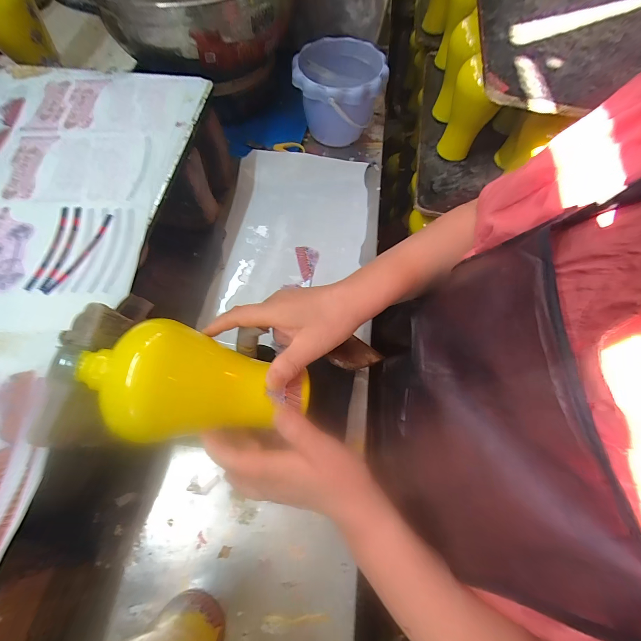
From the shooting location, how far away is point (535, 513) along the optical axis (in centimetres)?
18.7

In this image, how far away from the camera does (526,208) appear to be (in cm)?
24.3

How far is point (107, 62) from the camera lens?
61.4 centimetres

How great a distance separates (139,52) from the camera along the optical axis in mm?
449

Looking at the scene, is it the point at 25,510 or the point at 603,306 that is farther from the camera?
the point at 25,510

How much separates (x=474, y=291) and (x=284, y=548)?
0.329m

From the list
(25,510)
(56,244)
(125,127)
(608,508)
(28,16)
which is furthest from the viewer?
(28,16)

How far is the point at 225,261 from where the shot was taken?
45.9cm

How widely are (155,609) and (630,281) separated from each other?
0.486 metres

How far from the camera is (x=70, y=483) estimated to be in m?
0.323

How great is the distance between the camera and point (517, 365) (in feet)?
0.656

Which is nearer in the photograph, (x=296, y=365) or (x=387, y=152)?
(x=296, y=365)

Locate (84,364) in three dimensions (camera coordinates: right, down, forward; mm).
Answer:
(-196, 36, 240)

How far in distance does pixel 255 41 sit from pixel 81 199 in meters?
0.354

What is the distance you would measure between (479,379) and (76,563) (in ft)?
1.455

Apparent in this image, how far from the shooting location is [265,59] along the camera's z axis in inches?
19.68

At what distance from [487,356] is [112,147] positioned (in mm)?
483

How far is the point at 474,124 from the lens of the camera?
2.175 feet

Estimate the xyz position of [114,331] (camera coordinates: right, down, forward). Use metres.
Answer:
(-0.183, 0.010, 0.257)

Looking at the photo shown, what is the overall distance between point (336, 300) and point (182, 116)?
1.131 ft

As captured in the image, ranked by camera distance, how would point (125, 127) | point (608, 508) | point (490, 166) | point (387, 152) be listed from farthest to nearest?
point (387, 152)
point (490, 166)
point (125, 127)
point (608, 508)

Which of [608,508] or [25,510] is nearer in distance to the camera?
[608,508]

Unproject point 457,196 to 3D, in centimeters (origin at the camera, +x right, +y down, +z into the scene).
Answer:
(29.0, -26.2, 63.0)
